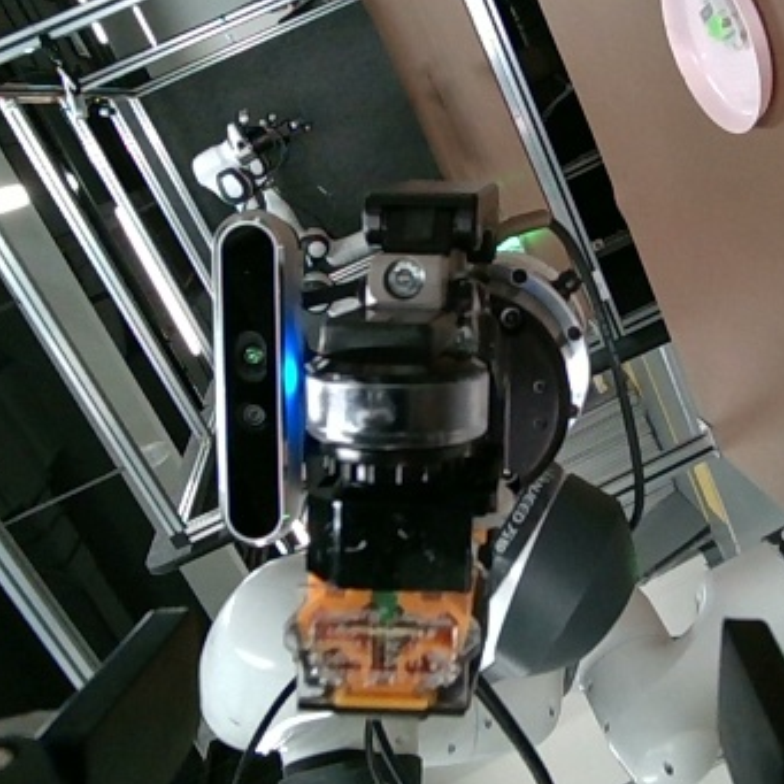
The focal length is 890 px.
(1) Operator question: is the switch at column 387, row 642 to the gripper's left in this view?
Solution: yes
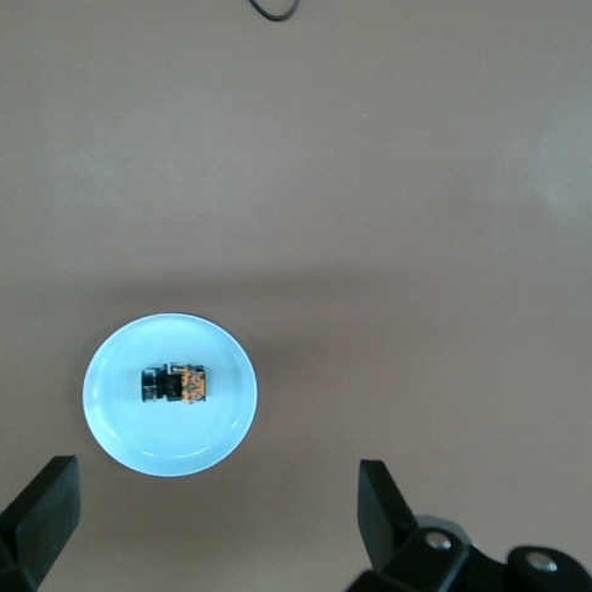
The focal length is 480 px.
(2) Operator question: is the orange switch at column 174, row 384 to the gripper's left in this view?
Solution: yes
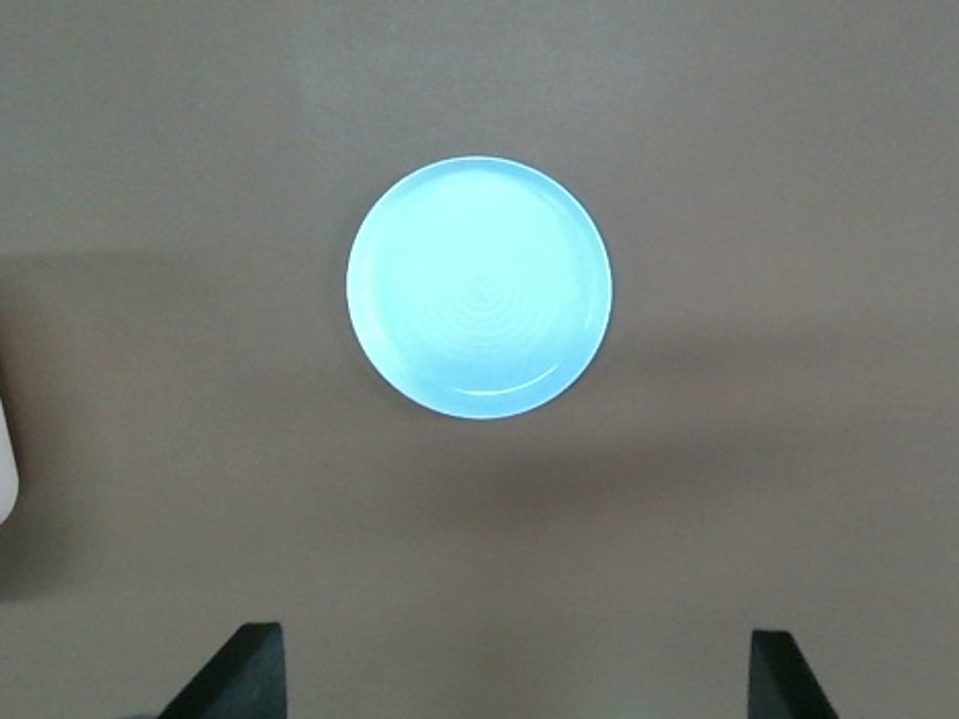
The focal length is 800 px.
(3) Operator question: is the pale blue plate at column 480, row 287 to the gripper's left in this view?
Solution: yes
